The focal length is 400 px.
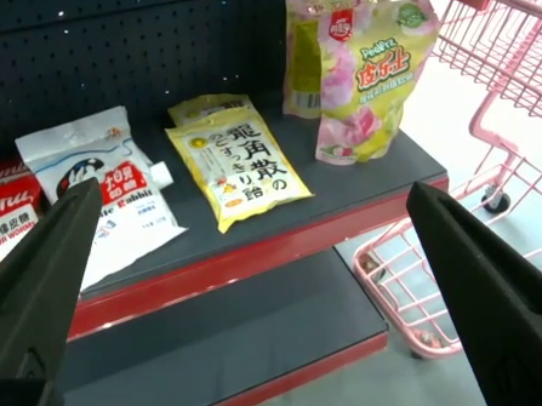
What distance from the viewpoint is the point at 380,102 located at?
1.766ft

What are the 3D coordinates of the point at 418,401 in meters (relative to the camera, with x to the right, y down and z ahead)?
(0.308, 0.420, 0.869)

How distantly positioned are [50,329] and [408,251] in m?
1.052

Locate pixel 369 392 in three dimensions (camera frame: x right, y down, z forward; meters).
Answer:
(0.205, 0.403, 0.864)

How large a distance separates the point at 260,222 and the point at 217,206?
0.056m

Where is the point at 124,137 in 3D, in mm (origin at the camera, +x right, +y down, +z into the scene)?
(-196, -86, 512)

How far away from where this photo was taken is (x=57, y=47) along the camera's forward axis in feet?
1.609

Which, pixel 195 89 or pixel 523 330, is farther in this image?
pixel 195 89

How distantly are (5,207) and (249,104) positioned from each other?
376mm

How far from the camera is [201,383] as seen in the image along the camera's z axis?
2.400 ft

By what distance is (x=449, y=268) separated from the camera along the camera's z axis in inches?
4.34

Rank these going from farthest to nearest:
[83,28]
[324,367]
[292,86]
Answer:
1. [324,367]
2. [292,86]
3. [83,28]

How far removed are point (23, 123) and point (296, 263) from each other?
2.034ft

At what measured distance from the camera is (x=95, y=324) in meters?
0.420

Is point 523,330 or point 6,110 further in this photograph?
point 6,110

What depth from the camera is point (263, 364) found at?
77.1 cm

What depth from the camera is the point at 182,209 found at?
0.498 meters

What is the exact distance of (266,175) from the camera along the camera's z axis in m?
0.526

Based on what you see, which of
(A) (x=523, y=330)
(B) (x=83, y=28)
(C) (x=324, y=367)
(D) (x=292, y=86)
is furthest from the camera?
(C) (x=324, y=367)

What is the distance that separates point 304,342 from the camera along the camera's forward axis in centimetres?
80.9

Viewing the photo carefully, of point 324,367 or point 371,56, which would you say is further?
point 324,367

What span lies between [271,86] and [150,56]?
0.722 feet

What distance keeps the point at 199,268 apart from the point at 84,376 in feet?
1.452
